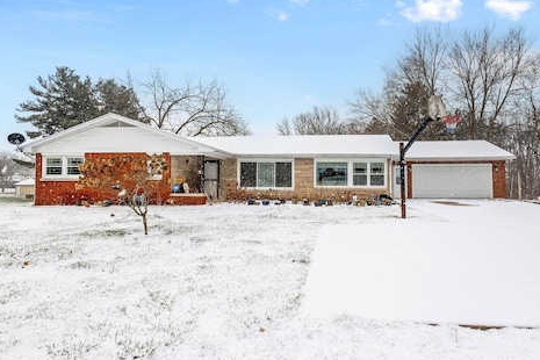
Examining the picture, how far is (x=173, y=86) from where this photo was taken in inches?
1300

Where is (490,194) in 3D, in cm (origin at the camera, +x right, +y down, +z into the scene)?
(1288, 85, 1987)

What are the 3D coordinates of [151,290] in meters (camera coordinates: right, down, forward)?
(-1.48, 1.42, 4.82)

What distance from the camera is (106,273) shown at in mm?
5732

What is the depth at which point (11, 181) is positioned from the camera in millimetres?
51934

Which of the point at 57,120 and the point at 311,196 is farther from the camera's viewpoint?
the point at 57,120

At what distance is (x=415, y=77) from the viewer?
3028cm

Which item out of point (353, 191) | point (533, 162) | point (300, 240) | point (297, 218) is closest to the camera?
point (300, 240)

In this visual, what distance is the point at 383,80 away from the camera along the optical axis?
31.7 m

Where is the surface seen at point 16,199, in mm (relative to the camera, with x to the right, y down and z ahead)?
(-17407, 1363, 27449)

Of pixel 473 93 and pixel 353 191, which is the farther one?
pixel 473 93

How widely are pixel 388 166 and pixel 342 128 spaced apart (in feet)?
63.0

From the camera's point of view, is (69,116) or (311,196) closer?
(311,196)

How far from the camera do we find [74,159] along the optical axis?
1832 cm

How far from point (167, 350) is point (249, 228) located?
6369 mm

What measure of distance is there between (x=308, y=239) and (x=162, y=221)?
18.0 feet

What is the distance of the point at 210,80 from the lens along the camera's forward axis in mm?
32243

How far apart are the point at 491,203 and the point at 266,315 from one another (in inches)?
647

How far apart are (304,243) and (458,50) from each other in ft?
92.2

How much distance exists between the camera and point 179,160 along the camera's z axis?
17793 mm

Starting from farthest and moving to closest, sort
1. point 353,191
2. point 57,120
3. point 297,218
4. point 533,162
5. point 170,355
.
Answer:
point 57,120
point 533,162
point 353,191
point 297,218
point 170,355

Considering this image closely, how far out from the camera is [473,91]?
91.3 feet

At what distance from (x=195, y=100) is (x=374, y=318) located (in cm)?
3060
